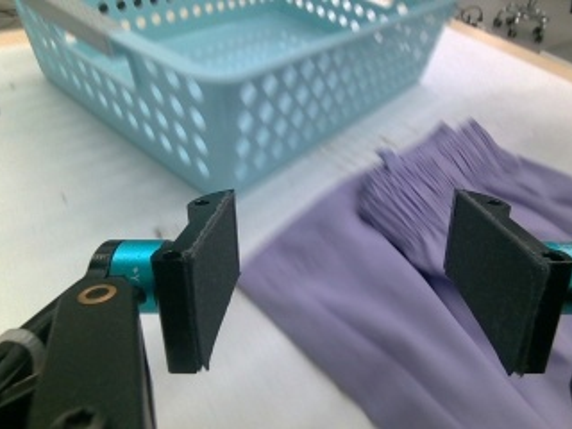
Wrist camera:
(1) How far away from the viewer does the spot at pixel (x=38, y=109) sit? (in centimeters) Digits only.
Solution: 27.1
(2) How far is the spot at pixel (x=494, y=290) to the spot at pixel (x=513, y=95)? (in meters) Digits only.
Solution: 0.396
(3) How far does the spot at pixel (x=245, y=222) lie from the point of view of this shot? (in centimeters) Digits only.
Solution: 22.1
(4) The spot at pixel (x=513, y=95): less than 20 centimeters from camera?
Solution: no
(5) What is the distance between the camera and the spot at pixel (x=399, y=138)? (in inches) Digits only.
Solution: 12.0
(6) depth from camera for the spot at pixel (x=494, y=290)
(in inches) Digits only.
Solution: 3.2
